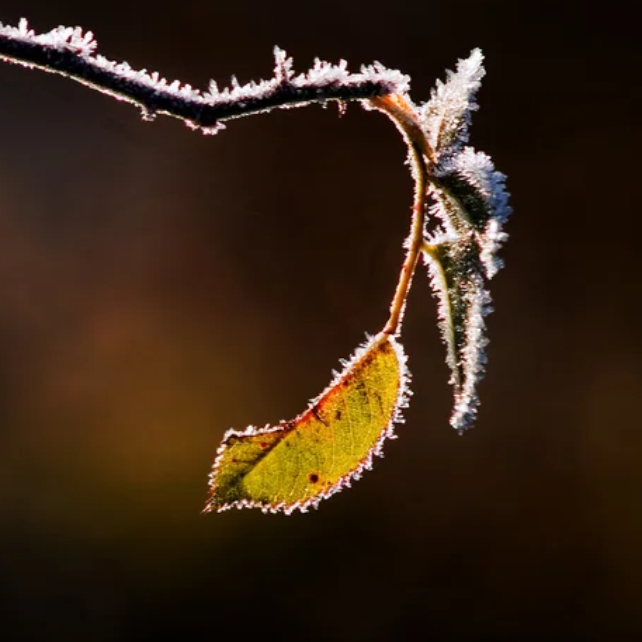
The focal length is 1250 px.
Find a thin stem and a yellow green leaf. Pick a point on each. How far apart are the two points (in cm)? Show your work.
Thin stem: pixel (417, 207), depth ≈ 16.7 cm
Yellow green leaf: pixel (315, 439), depth ≈ 18.1 cm
Difference in the image plane ≈ 3.5 cm
Depth difference = 18.1 - 16.7 = 1.4 cm
Straight-line distance = √(difference in the image plane² + depth difference²) = √(3.5² + 1.4²) = 3.8 cm
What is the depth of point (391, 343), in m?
0.18
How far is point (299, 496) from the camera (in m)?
0.18
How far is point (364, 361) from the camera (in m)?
0.18
